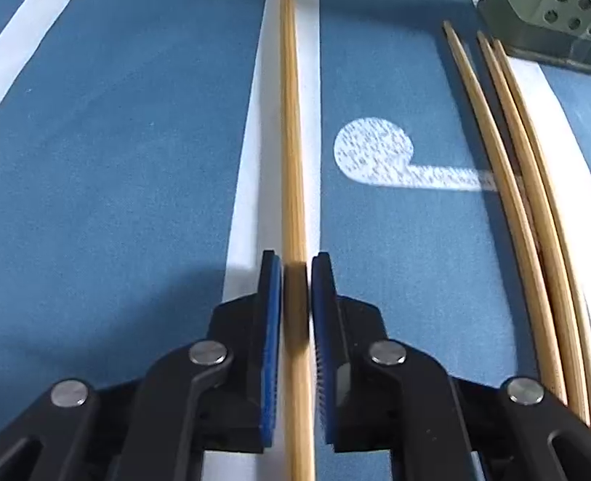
**Question:** What's the distance from my viewpoint to the surface at (19,72)?
**Answer:** 15.6 centimetres

**Question:** Find the depth of the surface at (248,188).
**Answer:** 14.7 centimetres

**Question:** Can you see whether the surface at (361,223) or the surface at (488,163) is farther from the camera?
**Answer:** The surface at (488,163)

**Question:** Which is the more distant of the surface at (334,129) and the surface at (206,220)?
**Answer:** The surface at (334,129)

**Question:** please estimate depth for the surface at (341,205)
**Answer:** 14.9 centimetres

